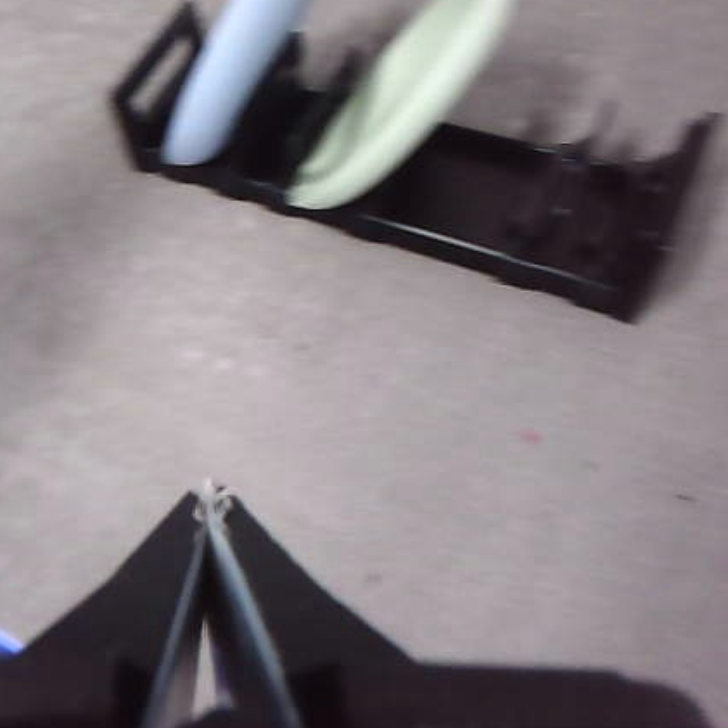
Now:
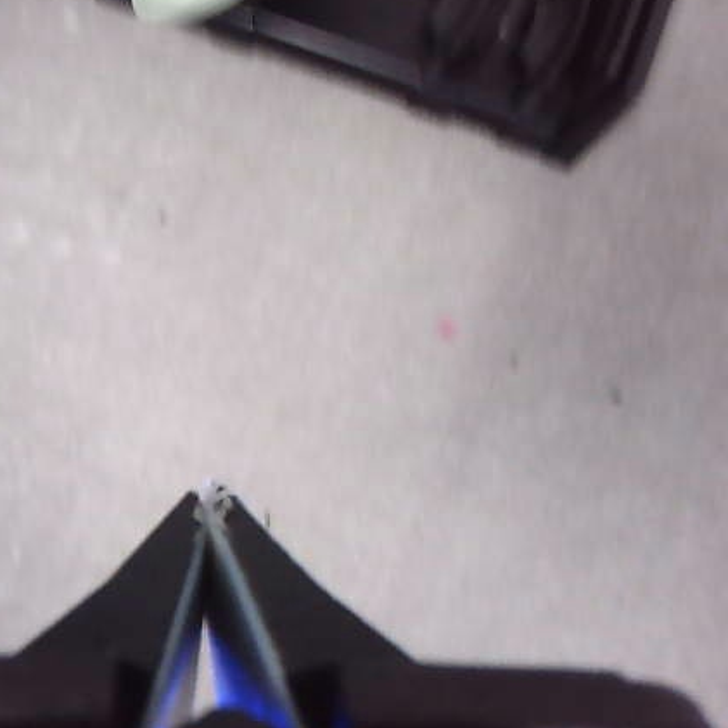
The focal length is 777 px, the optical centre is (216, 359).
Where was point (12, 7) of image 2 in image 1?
[205, 214]
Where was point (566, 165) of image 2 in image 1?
[629, 321]
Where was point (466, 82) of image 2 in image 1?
[538, 257]
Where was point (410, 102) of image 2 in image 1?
[501, 278]
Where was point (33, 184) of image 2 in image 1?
[207, 323]
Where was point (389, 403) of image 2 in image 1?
[483, 493]
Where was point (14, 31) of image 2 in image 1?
[205, 229]
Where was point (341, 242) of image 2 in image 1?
[441, 370]
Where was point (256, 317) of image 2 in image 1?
[371, 420]
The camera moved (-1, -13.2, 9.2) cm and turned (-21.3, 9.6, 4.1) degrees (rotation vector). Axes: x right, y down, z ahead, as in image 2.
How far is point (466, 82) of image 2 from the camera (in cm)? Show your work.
Same point in image 1: (538, 257)
Lens distortion: small
Corrected for the turn = (538, 257) rotated by (21.3, -9.6, -4.1) degrees = (405, -74)
Disparity in y = -74 - 82 = -156 px
Pixels from centre = -74 - 359 = -433 px
Depth = (focal length * move down - pixels from centre * move ahead) / disparity = (777 * (-13.2) - (-433) * 9.2) / (-156) = (-10256.4 - (-3983.6)) / (-156) = -6272.8 / (-156) = 40.2 cm
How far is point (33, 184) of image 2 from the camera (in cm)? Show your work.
Same point in image 1: (207, 323)
Lens distortion: small
Corrected for the turn = (207, 323) rotated by (21.3, -9.6, -4.1) degrees = (53, 16)
Disparity in y = 16 - 184 = -168 px
Pixels from centre = 16 - 359 = -343 px
Depth = (focal length * move down - pixels from centre * move ahead) / disparity = (777 * (-13.2) - (-343) * 9.2) / (-168) = (-10256.4 - (-3155.6)) / (-168) = -7100.8 / (-168) = 42.3 cm
